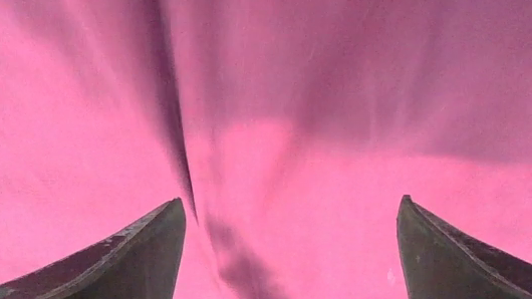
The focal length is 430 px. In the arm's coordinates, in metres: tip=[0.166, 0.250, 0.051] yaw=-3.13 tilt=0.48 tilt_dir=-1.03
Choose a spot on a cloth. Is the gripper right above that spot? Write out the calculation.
Cloth: at (286, 71)
Going straight down, the gripper lands at: (314, 160)
Offset right in the image: about -0.012 m
Offset up in the image: about 0.038 m
Image right, in the arm's axes = (cos(yaw), sin(yaw)) = (cos(-3.13), sin(-3.13)) = (-1.000, -0.012)
Image up, in the arm's axes = (-sin(yaw), cos(yaw)) = (0.012, -1.000)
Move = offset right * image right + offset up * image up = -0.012 * (-1.000, -0.012) + 0.038 * (0.012, -1.000) = (0.012, -0.038) m
New position = tip + move = (0.166, 0.250) + (0.012, -0.038) = (0.178, 0.212) m
Length of the move = sqrt(0.012^2 + (-0.038)^2) = 0.040 m
Lined up (within 0.02 m)? 0.040 >= 0.02, so no
